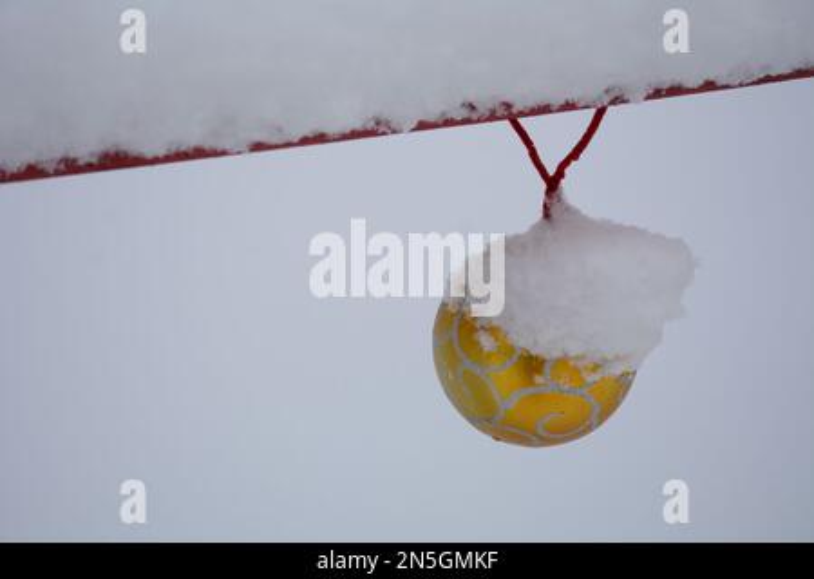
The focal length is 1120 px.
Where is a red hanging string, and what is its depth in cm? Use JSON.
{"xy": [563, 163], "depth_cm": 32.9}
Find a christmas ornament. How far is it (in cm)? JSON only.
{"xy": [559, 319], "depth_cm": 31.5}
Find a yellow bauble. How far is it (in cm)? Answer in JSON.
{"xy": [520, 384], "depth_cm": 32.5}
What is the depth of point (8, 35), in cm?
23.5
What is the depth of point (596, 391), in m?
0.329
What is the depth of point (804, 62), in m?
0.275
